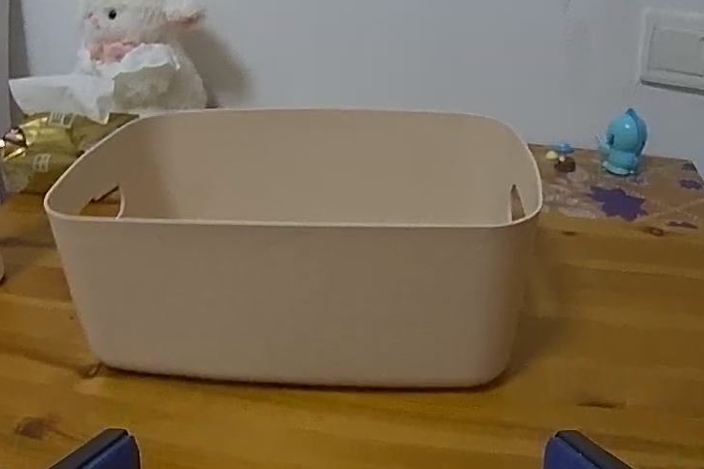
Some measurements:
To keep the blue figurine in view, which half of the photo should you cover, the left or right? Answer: left
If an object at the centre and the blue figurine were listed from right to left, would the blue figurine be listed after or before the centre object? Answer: before
